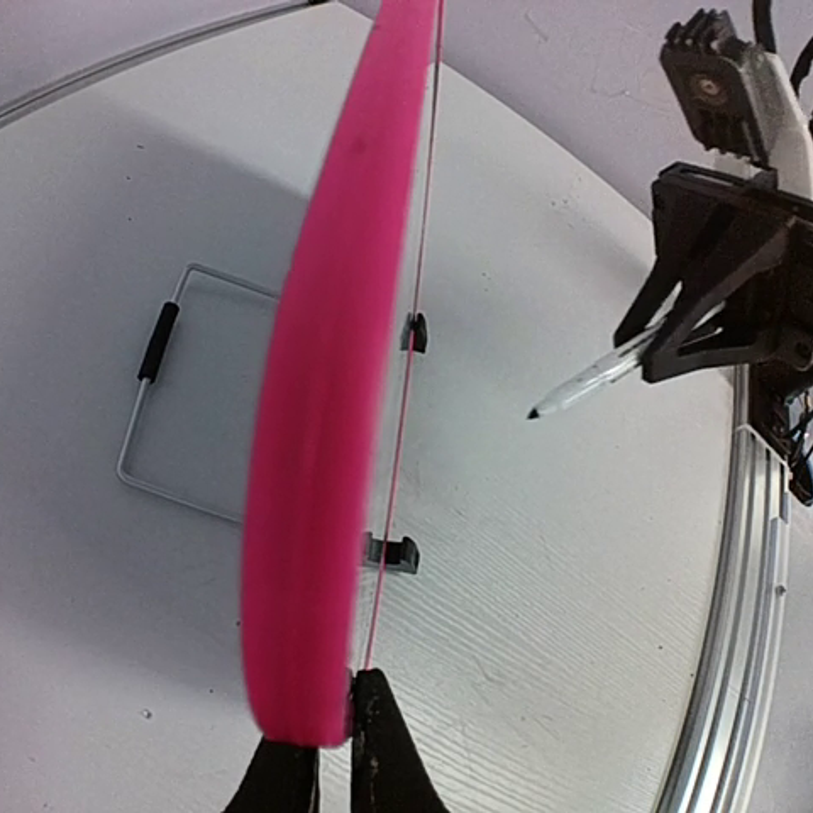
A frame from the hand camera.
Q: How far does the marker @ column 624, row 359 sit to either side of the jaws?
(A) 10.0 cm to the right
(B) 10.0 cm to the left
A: (A)
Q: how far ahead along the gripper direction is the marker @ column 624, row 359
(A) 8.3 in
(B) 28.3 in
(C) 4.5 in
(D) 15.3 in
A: (C)
